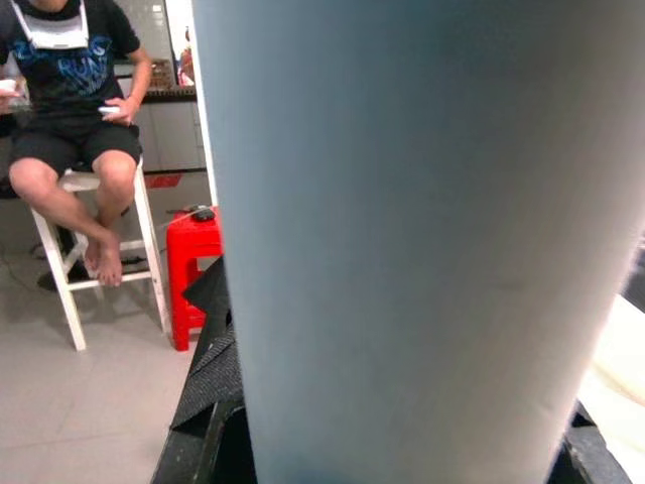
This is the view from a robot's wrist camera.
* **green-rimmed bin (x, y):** No green-rimmed bin in this image
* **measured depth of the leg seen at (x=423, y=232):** 4 cm
